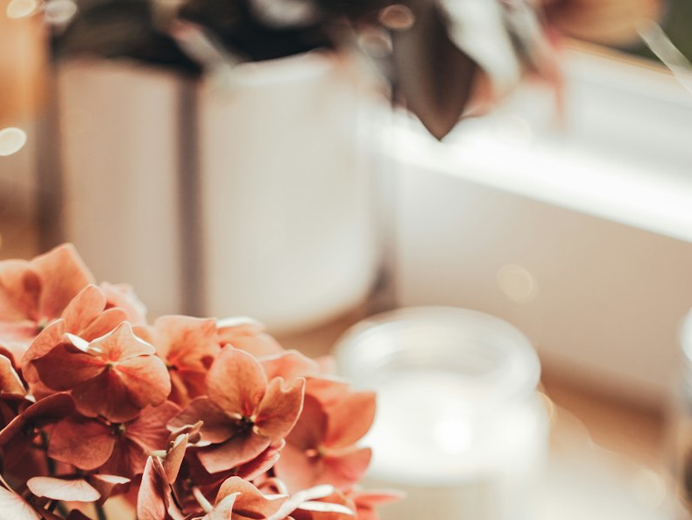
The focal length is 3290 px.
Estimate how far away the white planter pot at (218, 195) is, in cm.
127.0
